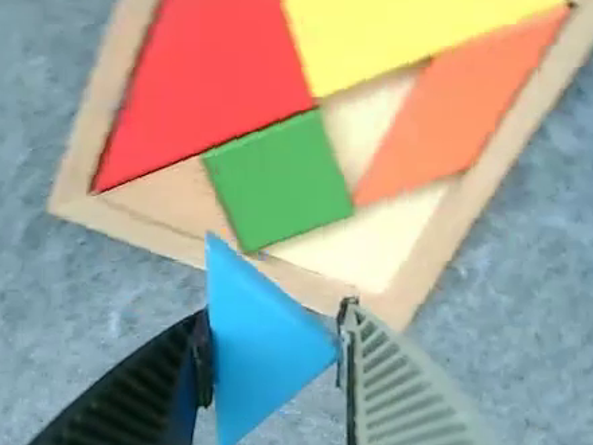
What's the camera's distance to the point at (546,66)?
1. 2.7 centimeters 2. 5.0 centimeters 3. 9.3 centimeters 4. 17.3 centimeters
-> 4. 17.3 centimeters
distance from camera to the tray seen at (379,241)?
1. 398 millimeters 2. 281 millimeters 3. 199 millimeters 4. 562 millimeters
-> 3. 199 millimeters
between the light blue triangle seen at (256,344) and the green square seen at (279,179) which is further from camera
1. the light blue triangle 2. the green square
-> 2. the green square
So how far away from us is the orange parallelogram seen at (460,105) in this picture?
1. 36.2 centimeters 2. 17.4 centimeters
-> 2. 17.4 centimeters
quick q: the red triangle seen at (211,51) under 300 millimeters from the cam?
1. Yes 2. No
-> 1. Yes
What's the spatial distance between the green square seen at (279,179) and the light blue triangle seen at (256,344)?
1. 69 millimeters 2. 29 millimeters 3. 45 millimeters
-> 1. 69 millimeters
